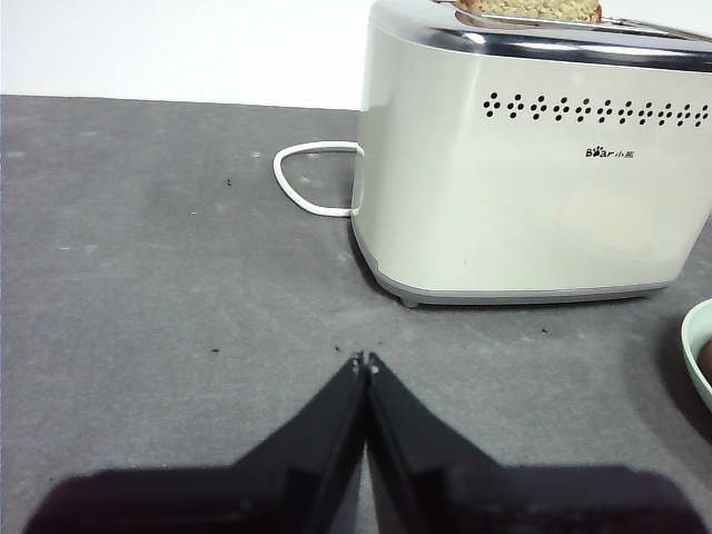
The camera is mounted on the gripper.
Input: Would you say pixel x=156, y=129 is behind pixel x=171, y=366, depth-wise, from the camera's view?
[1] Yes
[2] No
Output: [1] Yes
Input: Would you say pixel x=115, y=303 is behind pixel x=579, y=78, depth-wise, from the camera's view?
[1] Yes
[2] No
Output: [1] Yes
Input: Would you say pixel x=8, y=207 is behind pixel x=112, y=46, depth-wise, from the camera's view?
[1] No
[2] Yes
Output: [1] No
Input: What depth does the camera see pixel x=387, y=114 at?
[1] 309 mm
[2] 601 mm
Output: [1] 309 mm
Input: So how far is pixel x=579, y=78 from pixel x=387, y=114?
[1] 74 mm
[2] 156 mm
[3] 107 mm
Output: [3] 107 mm
